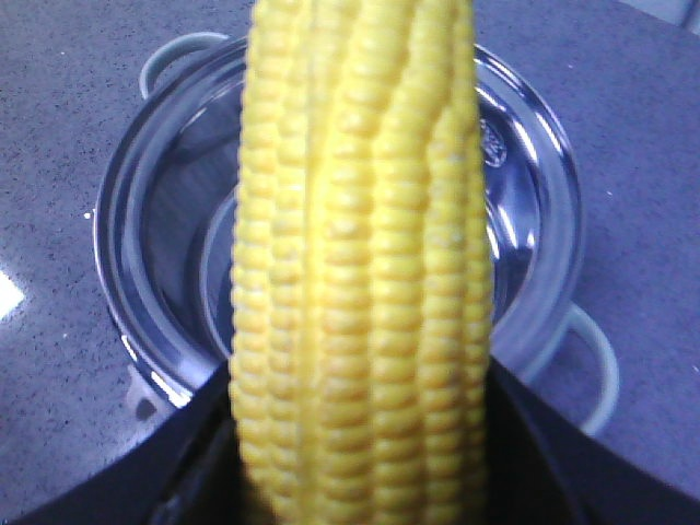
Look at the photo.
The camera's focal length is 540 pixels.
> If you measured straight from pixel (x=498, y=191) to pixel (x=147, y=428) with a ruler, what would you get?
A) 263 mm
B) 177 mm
A) 263 mm
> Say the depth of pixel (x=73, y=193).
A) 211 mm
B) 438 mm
B) 438 mm
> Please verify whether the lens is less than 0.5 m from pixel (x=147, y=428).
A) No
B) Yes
B) Yes
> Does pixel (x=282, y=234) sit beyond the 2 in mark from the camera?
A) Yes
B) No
A) Yes
